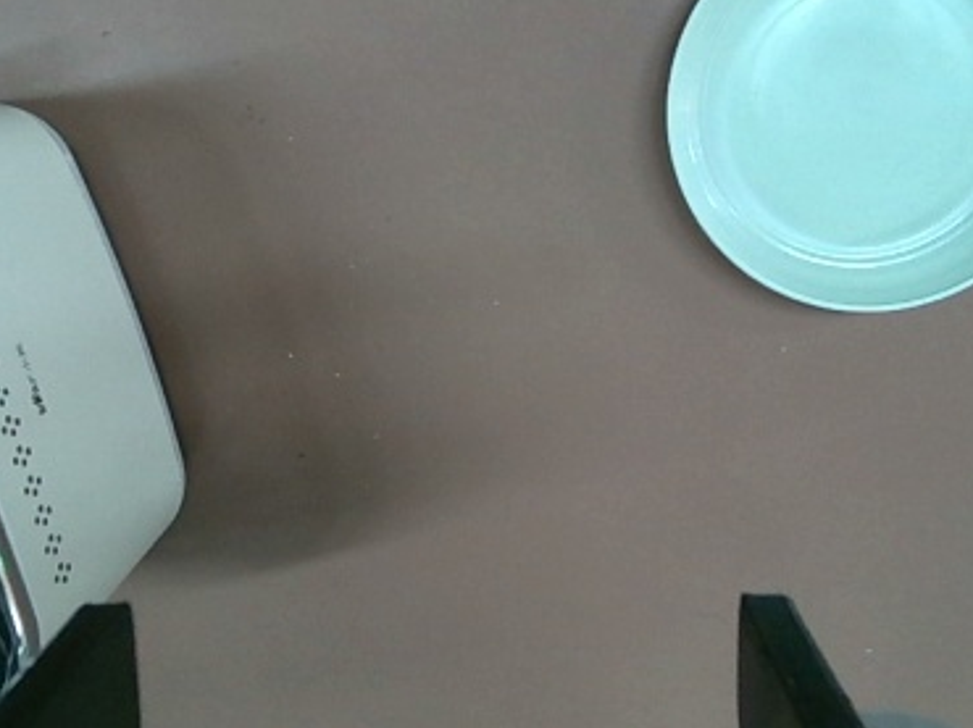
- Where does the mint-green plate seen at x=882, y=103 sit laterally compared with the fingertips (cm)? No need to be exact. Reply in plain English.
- The lateral offset of the mint-green plate seen at x=882, y=103 from the gripper fingertips is 19 centimetres right.
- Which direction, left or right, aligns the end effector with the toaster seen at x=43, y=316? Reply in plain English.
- Relative to the gripper, the toaster seen at x=43, y=316 is on the left.
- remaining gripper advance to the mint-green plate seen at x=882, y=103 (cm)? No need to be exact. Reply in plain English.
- The forward distance from the fingertips along the approach axis to the mint-green plate seen at x=882, y=103 is 34 centimetres.
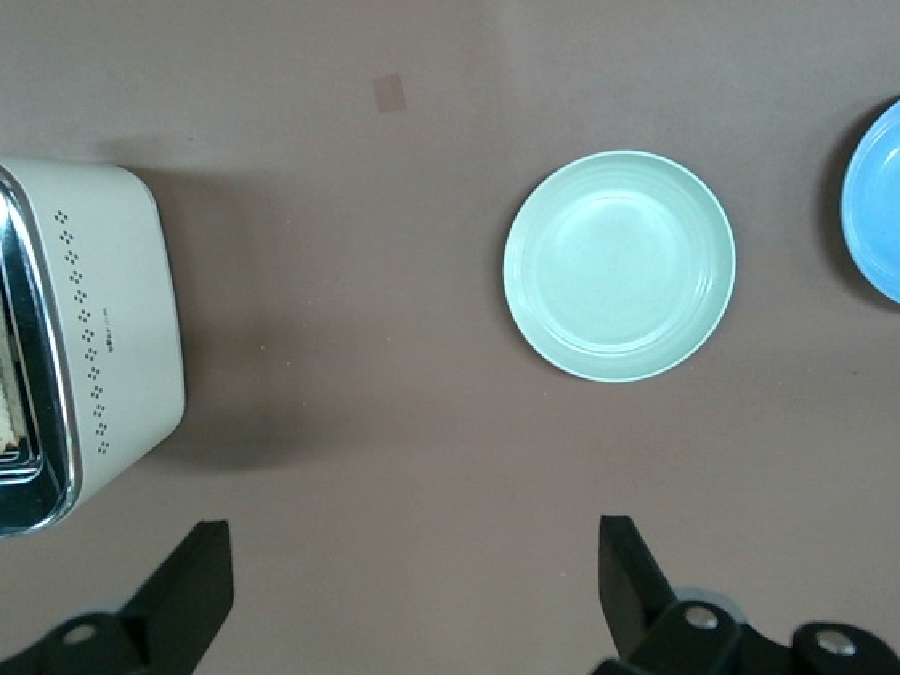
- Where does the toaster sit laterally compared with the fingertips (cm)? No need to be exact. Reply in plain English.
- The lateral offset of the toaster from the gripper fingertips is 24 centimetres left.
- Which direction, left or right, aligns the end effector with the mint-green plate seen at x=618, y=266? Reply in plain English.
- Relative to the gripper, the mint-green plate is on the right.
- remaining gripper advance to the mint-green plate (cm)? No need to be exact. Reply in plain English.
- The forward distance from the fingertips along the approach axis to the mint-green plate is 39 centimetres.
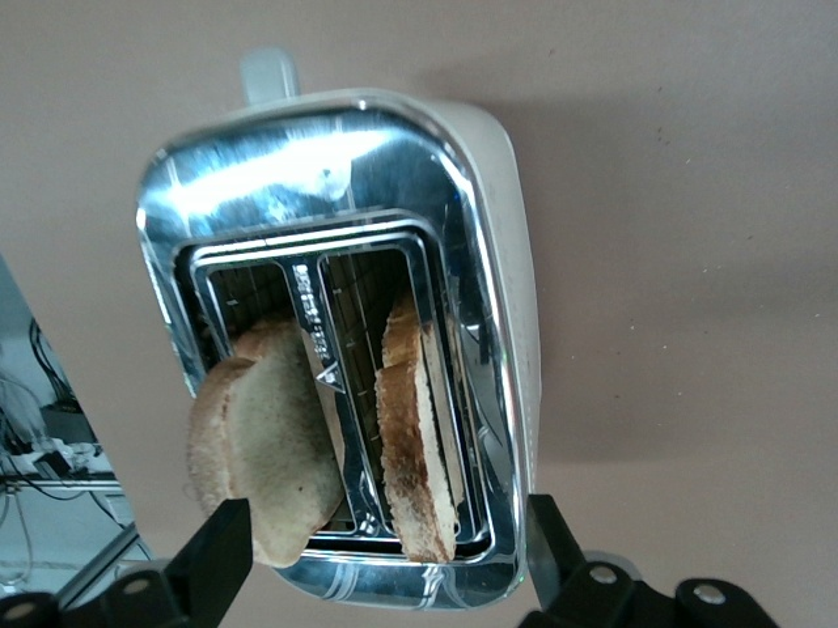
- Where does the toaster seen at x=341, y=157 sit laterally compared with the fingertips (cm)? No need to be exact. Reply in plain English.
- The lateral offset of the toaster seen at x=341, y=157 from the gripper fingertips is 2 centimetres left.
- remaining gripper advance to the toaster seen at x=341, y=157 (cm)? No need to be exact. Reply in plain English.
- The forward distance from the fingertips along the approach axis to the toaster seen at x=341, y=157 is 2 centimetres.
